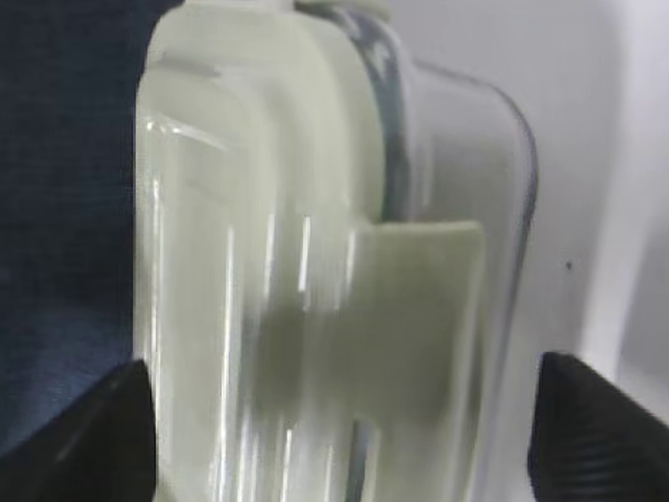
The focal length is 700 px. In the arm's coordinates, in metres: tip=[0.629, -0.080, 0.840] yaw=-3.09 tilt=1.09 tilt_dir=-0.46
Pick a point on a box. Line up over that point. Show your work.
Box: pixel (288, 368)
Going straight down, the gripper lands at: (342, 404)
Offset right in the image ≈ -0.006 m
Offset up in the image ≈ 0.005 m
Image right, in the arm's axes = (cos(yaw), sin(yaw)) = (cos(-3.09), sin(-3.09)) = (-0.999, -0.052)
Image up, in the arm's axes = (-sin(yaw), cos(yaw)) = (0.052, -0.999)
Move = offset right * image right + offset up * image up = -0.006 * (-0.999, -0.052) + 0.005 * (0.052, -0.999) = (0.006, -0.005) m
Target = tip + move = (0.629, -0.080) + (0.006, -0.005) = (0.635, -0.085) m
Distance to move = sqrt(0.006^2 + (-0.005)^2) = 0.008 m
Already lined up (within 0.02 m)? 0.008 < 0.02, so yes
